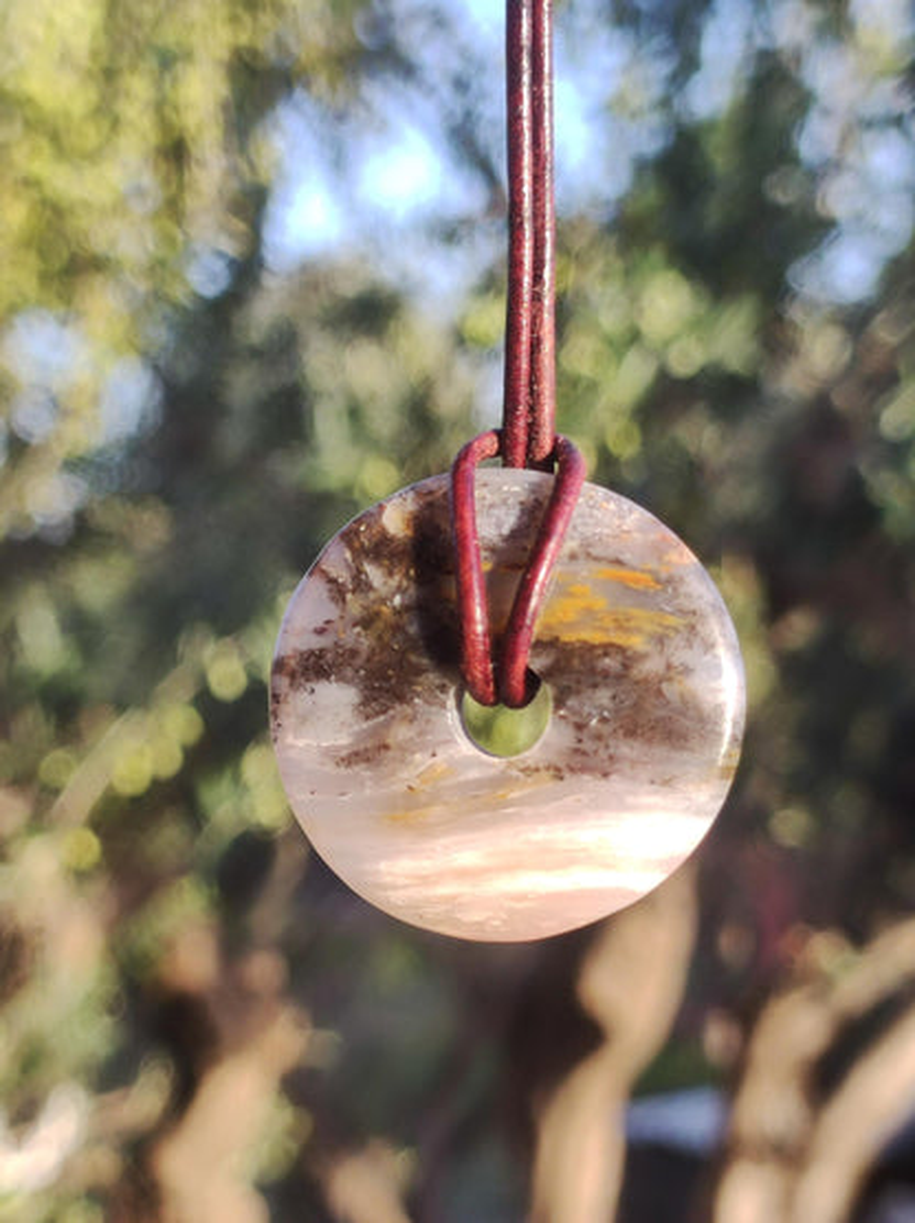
Question: How long would a straight line from the stone donut pendant at pixel (588,746) to the red leather cord loop at pixel (528,581) be, in millimetres? Digits only.
Answer: 16

Question: How long would a straight line from the point at (465,797) to the point at (658,616) be, in millimetres? Digits only.
Answer: 23

Question: In this picture, how far from the camera is the point at (465,797), in millimetres? Digits only.
Answer: 160

Question: the depth at the stone donut pendant, in millimetres? Digits only.
Answer: 160

Question: How far from the point at (436,841) is the point at (632,790), in millimetres? Digits only.
Answer: 17

Question: What's the distance from my viewpoint to the red leather cord loop at pixel (528,581), in millimetres? Digits only.
Answer: 155

Question: Looking at this photo, what's the depth of the point at (436,841), in millimetres? Digits only.
Answer: 161

